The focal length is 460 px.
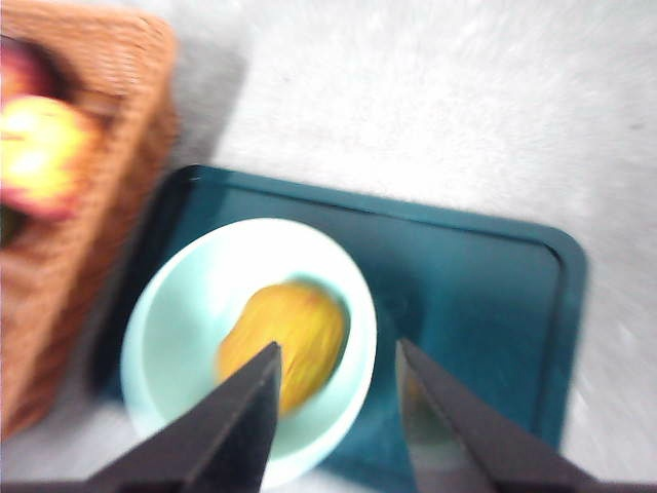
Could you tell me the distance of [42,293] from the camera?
24.2cm

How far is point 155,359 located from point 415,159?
0.189 metres

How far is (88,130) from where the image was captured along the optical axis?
27.3cm

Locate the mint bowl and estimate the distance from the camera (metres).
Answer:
[175,339], 0.247 metres

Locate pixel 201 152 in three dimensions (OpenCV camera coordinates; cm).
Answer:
(-9.4, -6.5, 32.5)

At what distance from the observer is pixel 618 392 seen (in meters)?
0.230

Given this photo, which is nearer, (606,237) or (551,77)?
(606,237)

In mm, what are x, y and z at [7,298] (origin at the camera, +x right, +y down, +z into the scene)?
(-220, 36, 311)

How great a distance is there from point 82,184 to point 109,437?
15.0cm

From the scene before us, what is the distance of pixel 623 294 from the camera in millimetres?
243

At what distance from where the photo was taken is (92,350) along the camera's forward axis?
0.296m

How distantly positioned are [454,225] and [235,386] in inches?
7.80

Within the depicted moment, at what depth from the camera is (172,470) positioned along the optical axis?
0.226 ft

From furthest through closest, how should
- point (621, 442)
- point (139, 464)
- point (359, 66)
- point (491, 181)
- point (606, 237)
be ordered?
1. point (359, 66)
2. point (491, 181)
3. point (606, 237)
4. point (621, 442)
5. point (139, 464)

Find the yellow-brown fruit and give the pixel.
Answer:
[282,344]

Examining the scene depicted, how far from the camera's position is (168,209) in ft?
1.017

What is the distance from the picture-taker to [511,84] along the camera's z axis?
0.963 ft

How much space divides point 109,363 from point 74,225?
3.64 inches

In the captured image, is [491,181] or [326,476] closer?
[326,476]
